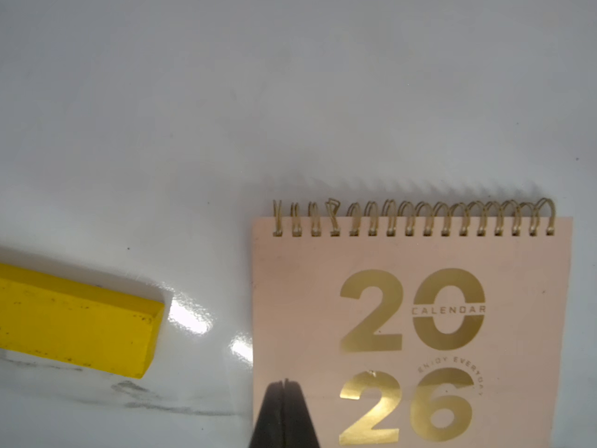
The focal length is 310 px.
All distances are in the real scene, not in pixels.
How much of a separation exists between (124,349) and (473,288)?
159mm

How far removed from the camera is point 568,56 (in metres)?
0.150

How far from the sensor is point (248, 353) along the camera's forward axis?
0.501 ft

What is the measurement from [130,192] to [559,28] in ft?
0.679

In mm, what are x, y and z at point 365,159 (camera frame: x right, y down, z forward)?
(31, -28, 146)

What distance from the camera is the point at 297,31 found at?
0.137 meters

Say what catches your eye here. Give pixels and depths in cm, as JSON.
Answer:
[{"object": "small yellow rectangular block", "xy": [46, 313], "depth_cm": 12.7}]

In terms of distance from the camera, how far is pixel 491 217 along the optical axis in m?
0.146

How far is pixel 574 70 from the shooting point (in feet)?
0.495

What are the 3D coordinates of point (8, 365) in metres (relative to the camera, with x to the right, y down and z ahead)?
(-0.138, 0.063, 0.142)

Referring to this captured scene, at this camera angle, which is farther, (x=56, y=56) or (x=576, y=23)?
(x=576, y=23)

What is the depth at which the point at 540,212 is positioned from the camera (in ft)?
0.512

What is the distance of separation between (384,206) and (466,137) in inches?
1.90

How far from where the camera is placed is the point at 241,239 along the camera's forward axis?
14.5cm

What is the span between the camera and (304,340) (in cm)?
14.2

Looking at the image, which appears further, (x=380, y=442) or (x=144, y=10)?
(x=380, y=442)

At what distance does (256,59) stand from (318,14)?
0.107 ft
